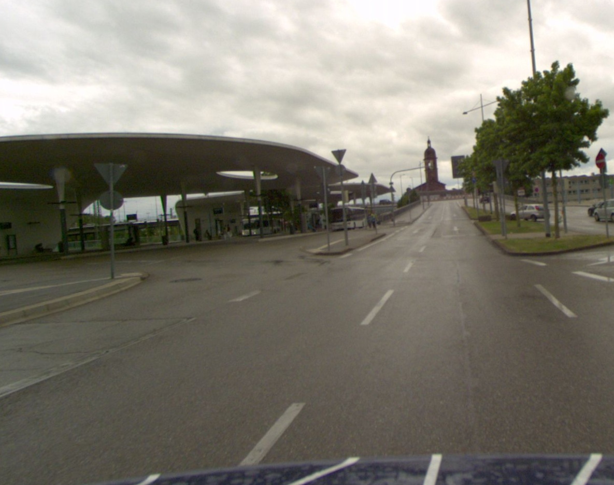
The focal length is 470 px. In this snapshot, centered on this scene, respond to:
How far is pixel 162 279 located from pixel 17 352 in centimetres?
885

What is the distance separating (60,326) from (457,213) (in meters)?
51.2

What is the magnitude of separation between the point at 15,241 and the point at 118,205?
174 feet

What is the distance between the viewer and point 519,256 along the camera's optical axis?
13.9m

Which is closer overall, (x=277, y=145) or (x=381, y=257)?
(x=381, y=257)

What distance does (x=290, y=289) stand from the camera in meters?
12.0

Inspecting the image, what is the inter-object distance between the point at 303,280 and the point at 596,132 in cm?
1196

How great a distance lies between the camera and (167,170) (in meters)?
46.0

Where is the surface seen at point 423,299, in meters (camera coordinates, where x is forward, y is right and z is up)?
(9.07, 2.34, -1.12)

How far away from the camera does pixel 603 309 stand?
6656 millimetres

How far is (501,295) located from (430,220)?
4046 centimetres

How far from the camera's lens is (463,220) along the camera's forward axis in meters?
42.0

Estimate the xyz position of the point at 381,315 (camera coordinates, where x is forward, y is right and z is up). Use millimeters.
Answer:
(8018, 1331, -1244)

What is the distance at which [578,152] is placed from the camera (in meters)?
16.3

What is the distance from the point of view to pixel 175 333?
8.29 meters

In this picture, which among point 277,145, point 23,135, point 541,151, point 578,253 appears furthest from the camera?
point 277,145

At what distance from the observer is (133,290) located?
1434 cm

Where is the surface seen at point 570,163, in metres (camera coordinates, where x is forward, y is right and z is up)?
(16.06, 10.07, 3.01)

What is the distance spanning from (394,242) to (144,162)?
76.2 ft

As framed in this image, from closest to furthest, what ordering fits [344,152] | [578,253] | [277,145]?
[578,253]
[344,152]
[277,145]

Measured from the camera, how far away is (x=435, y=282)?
440 inches

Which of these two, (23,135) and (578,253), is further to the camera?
(23,135)

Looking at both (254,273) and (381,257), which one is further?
(381,257)
